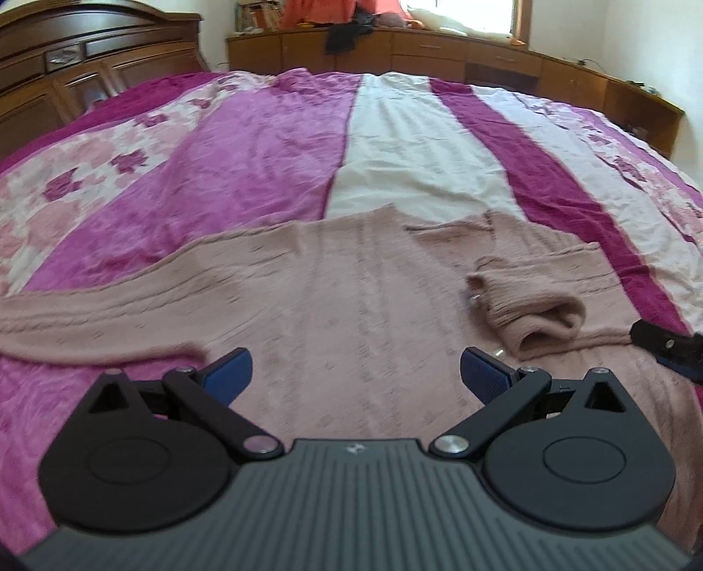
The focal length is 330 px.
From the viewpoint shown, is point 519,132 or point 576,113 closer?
point 519,132

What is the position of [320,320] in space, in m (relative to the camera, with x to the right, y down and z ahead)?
(-0.031, 0.043, 0.278)

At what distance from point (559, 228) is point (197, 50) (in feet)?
6.086

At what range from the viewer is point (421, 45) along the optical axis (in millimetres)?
1809

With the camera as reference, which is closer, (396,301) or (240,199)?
(396,301)

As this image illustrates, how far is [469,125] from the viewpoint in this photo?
0.716m

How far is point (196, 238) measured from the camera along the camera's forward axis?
0.344 meters

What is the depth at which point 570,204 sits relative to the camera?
45.2cm

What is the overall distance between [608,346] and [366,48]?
224.5 centimetres

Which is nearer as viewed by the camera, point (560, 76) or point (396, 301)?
point (396, 301)

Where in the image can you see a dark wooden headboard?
[66, 66]

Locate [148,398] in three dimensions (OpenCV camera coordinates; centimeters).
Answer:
(-6.2, 3.8, 7.7)

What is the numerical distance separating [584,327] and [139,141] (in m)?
0.864

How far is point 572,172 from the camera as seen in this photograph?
0.541m

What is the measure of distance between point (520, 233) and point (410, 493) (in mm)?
403

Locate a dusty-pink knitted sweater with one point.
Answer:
(343, 290)

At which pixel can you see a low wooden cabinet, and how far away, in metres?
[440,53], 1.828 metres

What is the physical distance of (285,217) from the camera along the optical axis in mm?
402

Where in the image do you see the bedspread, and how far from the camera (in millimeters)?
(264,154), 564 millimeters

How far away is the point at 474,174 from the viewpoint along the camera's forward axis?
19.95 inches

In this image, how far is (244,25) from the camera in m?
1.850
